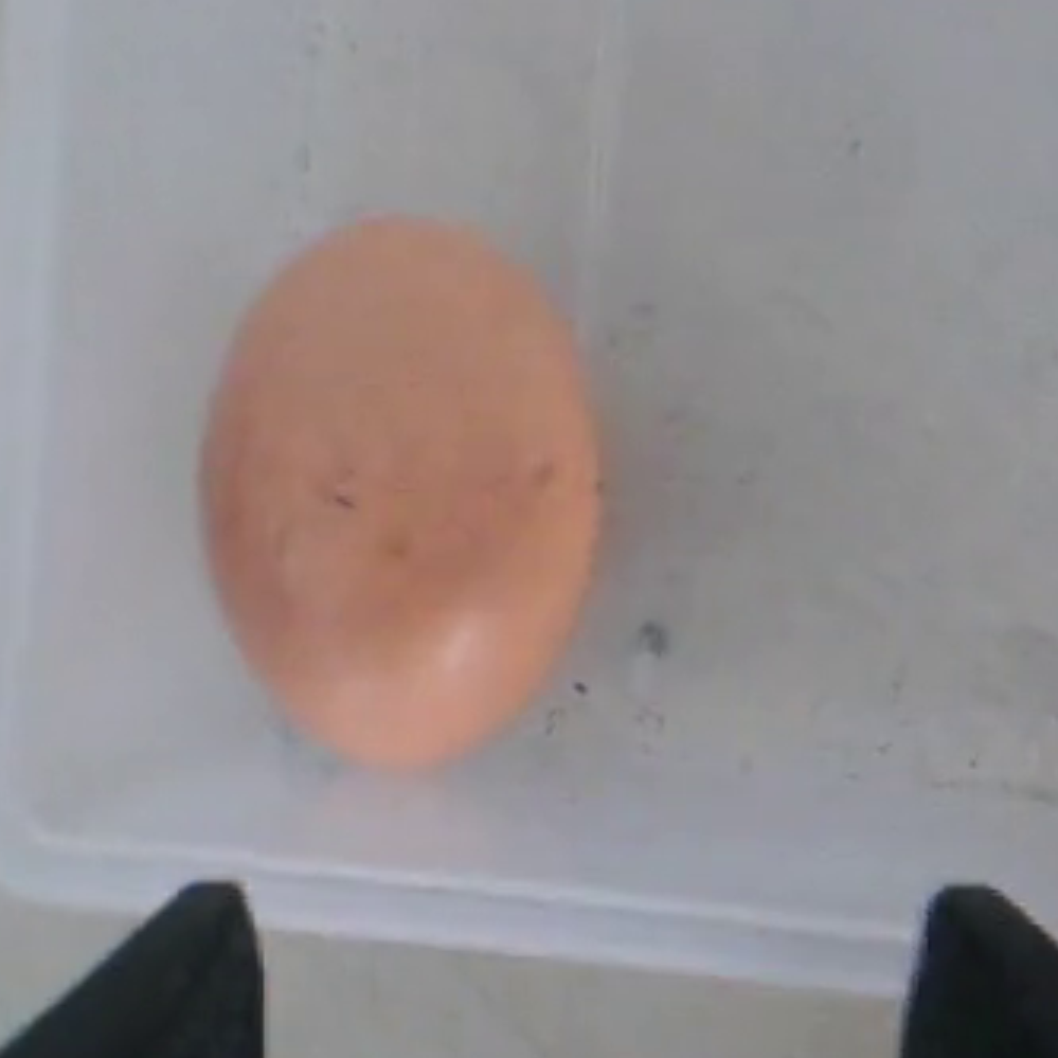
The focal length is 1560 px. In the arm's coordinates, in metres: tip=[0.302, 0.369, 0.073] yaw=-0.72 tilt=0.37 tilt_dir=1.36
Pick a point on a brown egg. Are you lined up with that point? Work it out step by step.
Brown egg: pixel (401, 503)
Going straight down, the gripper lands at: (699, 827)
Error right in the image ≈ -0.025 m
Error up in the image ≈ 0.038 m
Image right, in the arm's axes = (cos(yaw), sin(yaw)) = (cos(-0.72), sin(-0.72)) = (0.752, -0.659)
Image up, in the arm's axes = (-sin(yaw), cos(yaw)) = (0.659, 0.752)
Move = error right * image right + error up * image up = -0.025 * (0.752, -0.659) + 0.038 * (0.659, 0.752) = (0.006, 0.045) m
New position = tip + move = (0.302, 0.369) + (0.006, 0.045) = (0.308, 0.414) m
Distance to move = sqrt(0.006^2 + 0.045^2) = 0.045 m
Lined up (within 0.02 m)? 0.045 >= 0.02, so no
